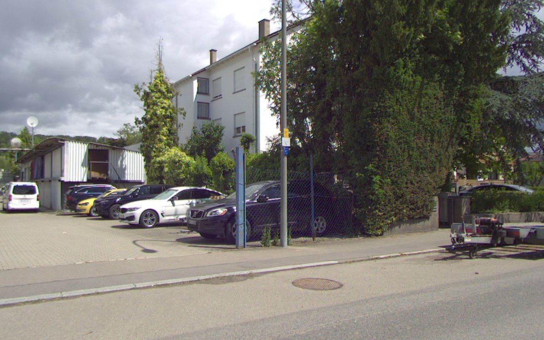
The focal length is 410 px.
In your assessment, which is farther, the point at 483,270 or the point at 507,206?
the point at 507,206

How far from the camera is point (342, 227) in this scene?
12.7 meters

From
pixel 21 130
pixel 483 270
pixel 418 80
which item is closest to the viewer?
pixel 483 270

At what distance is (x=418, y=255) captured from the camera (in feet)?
29.8

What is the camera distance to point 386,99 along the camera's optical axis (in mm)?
11755

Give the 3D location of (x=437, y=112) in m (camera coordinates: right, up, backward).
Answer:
(4.97, 1.66, -13.11)

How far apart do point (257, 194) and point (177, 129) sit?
69.4 ft

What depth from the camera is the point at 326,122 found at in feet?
42.9

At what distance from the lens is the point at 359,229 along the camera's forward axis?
12356mm

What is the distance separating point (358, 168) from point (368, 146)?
67 cm

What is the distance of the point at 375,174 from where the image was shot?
11.8 m

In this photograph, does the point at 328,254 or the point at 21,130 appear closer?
the point at 328,254

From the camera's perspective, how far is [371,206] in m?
12.2

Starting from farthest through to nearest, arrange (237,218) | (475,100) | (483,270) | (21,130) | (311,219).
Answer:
(21,130)
(475,100)
(311,219)
(237,218)
(483,270)

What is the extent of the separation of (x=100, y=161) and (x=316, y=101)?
64.0 feet

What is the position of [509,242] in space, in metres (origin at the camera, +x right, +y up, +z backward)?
(6.17, -1.83, -11.43)

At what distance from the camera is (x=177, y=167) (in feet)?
72.0

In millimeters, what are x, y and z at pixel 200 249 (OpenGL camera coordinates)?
(-1640, -1744, -9326)

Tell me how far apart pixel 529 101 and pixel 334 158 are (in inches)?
275

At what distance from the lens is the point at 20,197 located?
25.2 m

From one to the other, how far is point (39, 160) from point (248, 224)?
99.3ft

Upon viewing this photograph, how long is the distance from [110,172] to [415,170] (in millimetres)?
21473
